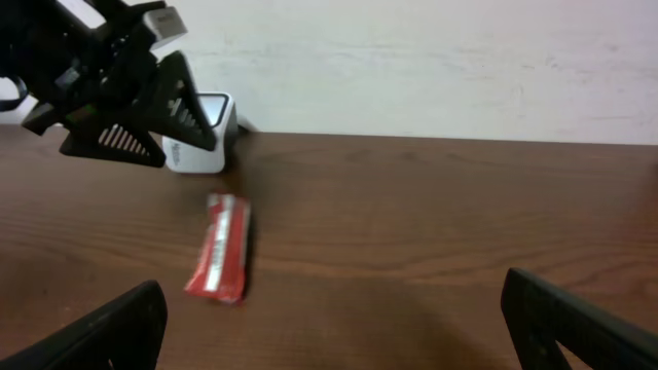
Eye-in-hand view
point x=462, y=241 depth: 0.37 m
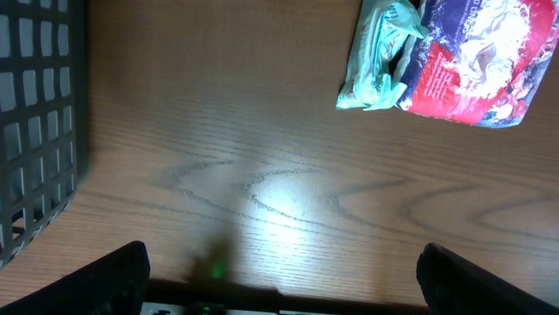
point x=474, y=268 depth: 0.07 m
